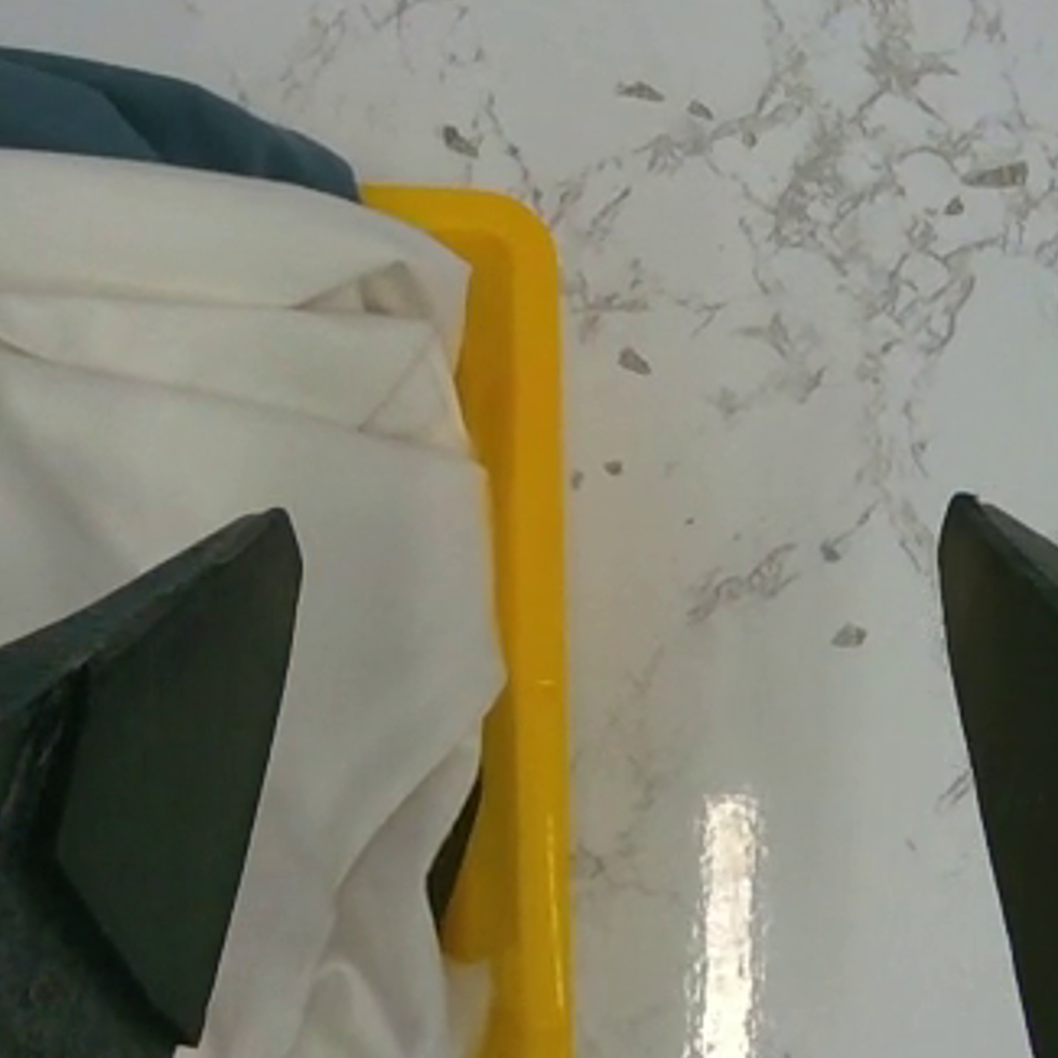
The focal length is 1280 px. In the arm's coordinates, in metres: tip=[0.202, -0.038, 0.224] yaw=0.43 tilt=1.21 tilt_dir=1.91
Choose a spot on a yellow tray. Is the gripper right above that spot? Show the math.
Yellow tray: pixel (512, 913)
Spot straight below the gripper: (470, 666)
Gap right in the image ≈ 0.013 m
Gap up in the image ≈ -0.053 m
Image right, in the arm's axes = (cos(yaw), sin(yaw)) = (cos(0.43), sin(0.43)) = (0.909, 0.417)
Image up, in the arm's axes = (-sin(yaw), cos(yaw)) = (-0.417, 0.909)
Move = gap right × image right + gap up × image up = 0.013 × (0.909, 0.417) + (-0.053) × (-0.417, 0.909) = (0.034, -0.043) m
Goal = tip + move = (0.202, -0.038) + (0.034, -0.043) = (0.236, -0.081) m
Distance to move = √(0.034² + (-0.043)²) = 0.055 m
Lined up (within 0.02 m)? 0.055 ≥ 0.02, so no
